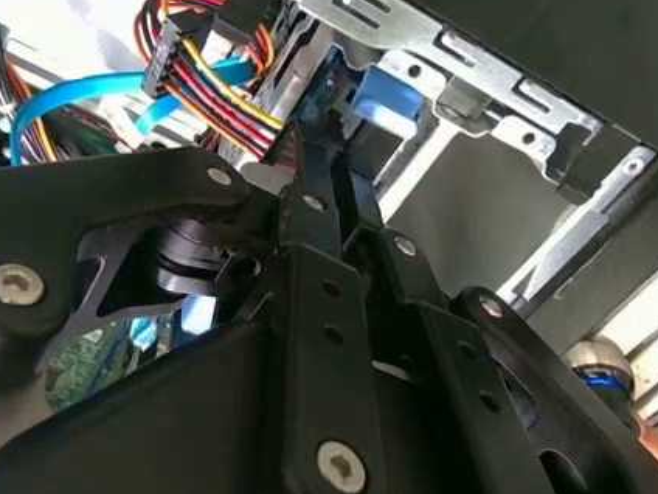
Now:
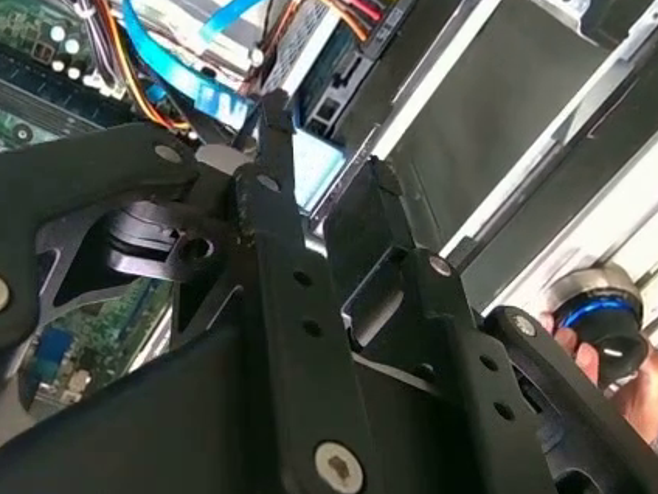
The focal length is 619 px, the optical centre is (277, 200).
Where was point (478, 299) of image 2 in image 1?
hidden
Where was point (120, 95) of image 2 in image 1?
hidden
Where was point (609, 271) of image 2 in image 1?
[598, 344]
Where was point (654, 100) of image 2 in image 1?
[631, 260]
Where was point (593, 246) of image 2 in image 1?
hidden
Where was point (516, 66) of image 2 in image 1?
[485, 165]
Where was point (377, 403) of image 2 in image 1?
on the gripper
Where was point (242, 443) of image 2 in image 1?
on the gripper
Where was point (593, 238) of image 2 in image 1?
hidden
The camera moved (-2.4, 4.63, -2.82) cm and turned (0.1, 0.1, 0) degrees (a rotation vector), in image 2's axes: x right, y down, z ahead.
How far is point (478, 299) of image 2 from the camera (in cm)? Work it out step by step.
In image 1: hidden, so can't triangulate
Estimated depth ≈ 22.7 cm
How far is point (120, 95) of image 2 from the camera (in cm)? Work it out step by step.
In image 1: hidden, so can't triangulate
Estimated depth ≈ 33.1 cm
